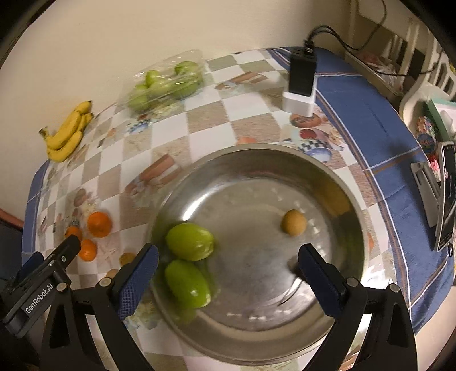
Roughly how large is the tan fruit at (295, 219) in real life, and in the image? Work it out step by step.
Physical size ≈ 2.6 cm
Edge pixels: (286, 234), (301, 212)
Size in pixels = √((301 − 286)² + (234 − 212)²) = 27 px
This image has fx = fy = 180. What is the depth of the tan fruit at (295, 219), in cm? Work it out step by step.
Depth = focal length × physical size / size in pixels = 180 × 2.6 / 27 = 17.3 cm
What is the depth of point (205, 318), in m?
0.158
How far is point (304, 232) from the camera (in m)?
0.174
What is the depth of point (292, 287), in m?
0.157
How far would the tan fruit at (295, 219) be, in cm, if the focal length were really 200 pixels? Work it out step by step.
Depth = focal length × physical size / size in pixels = 200 × 2.6 / 27 = 19.3 cm
